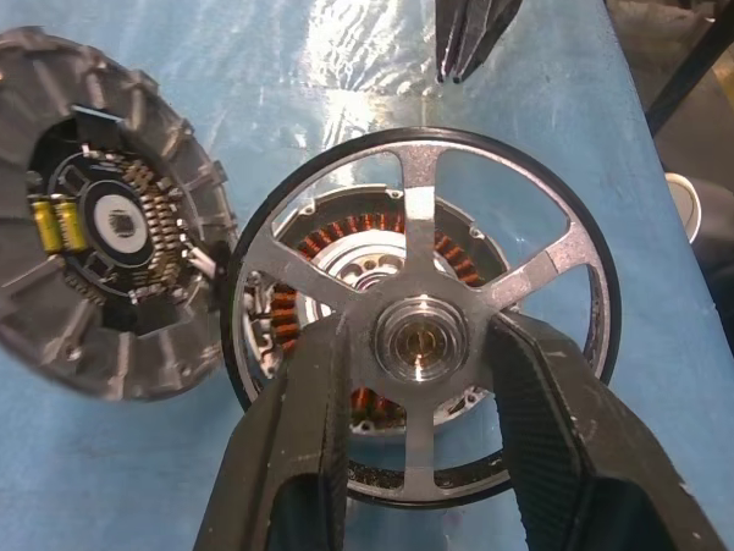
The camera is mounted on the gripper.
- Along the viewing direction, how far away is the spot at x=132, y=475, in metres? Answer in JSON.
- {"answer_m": 0.154}
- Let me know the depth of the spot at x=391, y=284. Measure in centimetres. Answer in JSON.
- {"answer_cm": 9.3}
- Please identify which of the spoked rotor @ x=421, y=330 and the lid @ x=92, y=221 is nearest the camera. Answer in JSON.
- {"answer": "spoked rotor"}
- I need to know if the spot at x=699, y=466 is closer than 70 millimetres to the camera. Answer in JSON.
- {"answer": false}
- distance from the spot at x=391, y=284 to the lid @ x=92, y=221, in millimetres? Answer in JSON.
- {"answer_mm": 75}
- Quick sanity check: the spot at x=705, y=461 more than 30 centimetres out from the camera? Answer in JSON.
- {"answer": false}
